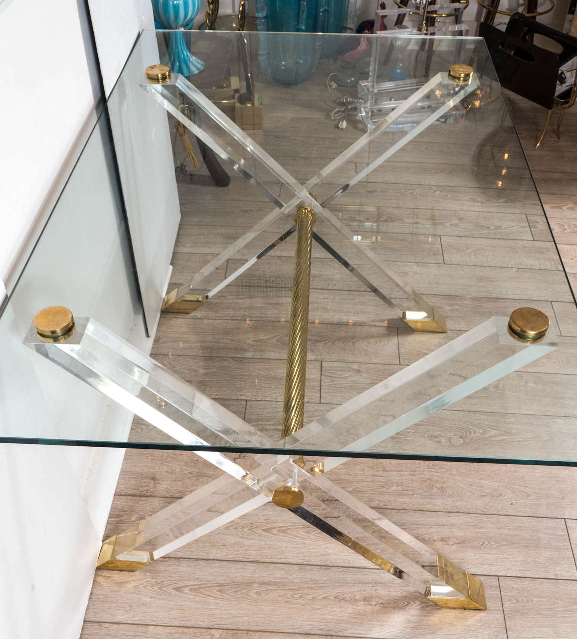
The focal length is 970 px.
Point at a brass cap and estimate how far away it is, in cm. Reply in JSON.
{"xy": [54, 323], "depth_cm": 147.4}
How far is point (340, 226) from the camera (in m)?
2.006
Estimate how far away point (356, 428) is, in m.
1.451
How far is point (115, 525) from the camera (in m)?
2.204
